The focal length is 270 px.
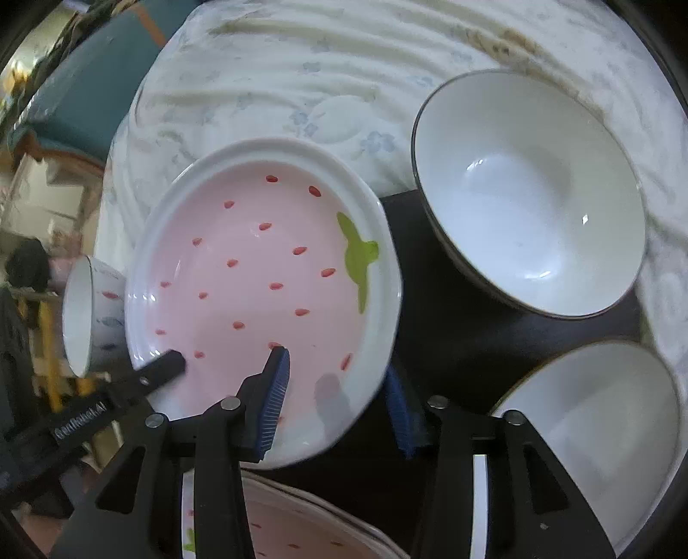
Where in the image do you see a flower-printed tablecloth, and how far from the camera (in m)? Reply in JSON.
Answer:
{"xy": [327, 87], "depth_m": 0.174}

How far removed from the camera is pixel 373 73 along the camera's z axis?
0.163m

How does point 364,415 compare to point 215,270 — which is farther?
point 215,270

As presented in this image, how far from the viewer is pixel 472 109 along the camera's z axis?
0.090 m

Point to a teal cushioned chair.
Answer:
[87, 93]

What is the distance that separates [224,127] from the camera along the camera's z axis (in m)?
0.202

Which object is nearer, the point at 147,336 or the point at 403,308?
the point at 403,308

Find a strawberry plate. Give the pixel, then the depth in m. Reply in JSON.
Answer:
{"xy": [259, 280], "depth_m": 0.158}

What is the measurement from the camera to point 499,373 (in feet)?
0.366

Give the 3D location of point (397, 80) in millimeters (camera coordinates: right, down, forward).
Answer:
(49, -160, 155)

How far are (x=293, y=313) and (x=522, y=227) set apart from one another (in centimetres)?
13.5

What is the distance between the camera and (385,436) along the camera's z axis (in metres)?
0.125

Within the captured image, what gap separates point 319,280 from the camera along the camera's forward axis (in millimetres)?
145

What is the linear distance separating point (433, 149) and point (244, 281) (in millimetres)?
130

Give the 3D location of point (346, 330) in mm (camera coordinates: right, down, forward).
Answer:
(6, 22, 130)

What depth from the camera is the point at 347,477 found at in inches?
4.96

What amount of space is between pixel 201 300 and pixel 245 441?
0.131m

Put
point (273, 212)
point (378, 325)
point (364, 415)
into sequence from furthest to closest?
point (273, 212)
point (364, 415)
point (378, 325)

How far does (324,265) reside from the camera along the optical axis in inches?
5.66
